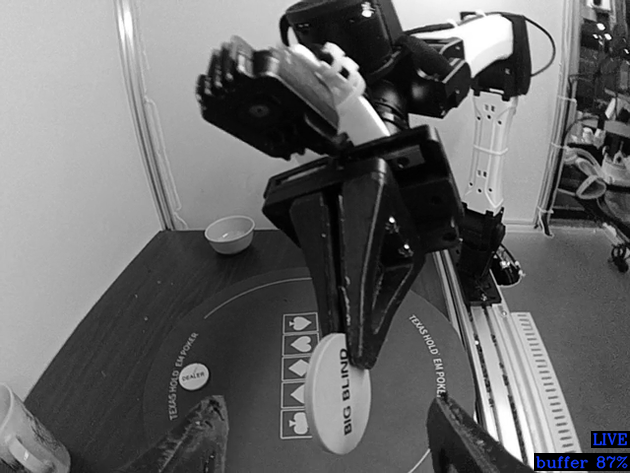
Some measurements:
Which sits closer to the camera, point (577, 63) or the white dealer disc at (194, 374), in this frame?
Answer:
the white dealer disc at (194, 374)
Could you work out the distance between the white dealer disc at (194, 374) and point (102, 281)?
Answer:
roughly 0.373 meters
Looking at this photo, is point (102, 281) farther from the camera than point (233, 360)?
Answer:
yes
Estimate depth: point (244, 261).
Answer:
roughly 0.687 meters
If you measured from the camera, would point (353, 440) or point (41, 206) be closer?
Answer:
point (353, 440)
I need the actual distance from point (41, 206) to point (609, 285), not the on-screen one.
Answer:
roughly 1.133 meters
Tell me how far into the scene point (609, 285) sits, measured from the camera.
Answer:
roughly 0.515 meters
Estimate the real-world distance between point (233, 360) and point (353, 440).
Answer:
roughly 0.388 meters
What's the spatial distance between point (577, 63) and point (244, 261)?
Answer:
roughly 0.868 meters
